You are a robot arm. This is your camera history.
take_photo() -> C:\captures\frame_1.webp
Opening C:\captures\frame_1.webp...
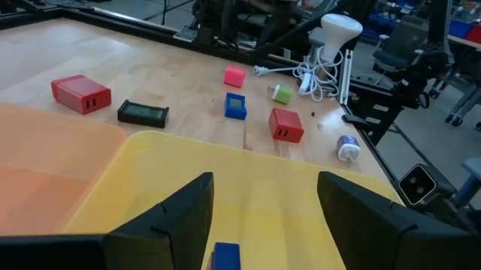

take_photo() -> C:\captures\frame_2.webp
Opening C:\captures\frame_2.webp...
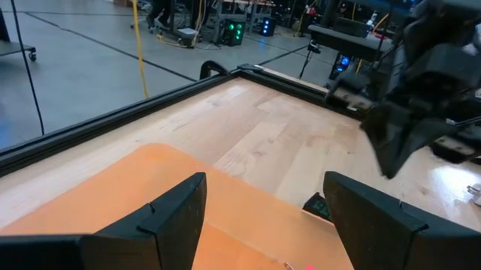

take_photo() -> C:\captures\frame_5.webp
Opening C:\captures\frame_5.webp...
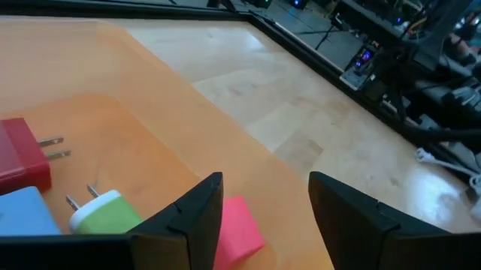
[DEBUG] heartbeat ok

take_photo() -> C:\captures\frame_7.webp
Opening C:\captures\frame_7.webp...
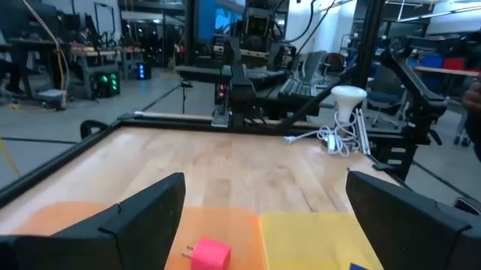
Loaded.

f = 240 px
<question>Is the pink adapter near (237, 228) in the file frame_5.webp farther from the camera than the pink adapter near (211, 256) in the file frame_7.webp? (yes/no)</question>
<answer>No.</answer>
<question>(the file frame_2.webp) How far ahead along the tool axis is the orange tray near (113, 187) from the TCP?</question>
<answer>Roughly 5.4 inches.</answer>
